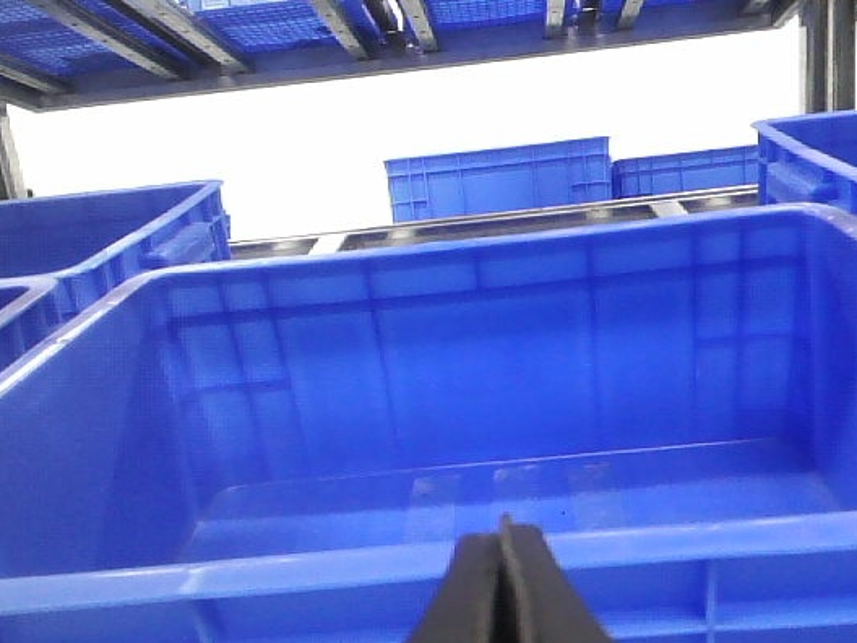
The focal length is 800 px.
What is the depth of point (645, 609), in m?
0.218
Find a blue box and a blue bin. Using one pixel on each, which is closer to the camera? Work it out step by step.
Blue box: at (708, 169), depth ≈ 190.5 cm
Blue bin: at (567, 171), depth ≈ 156.6 cm
Compare the depths: 156.6 < 190.5
Closer: blue bin
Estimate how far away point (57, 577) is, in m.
0.224
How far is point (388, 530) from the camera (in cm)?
50.6
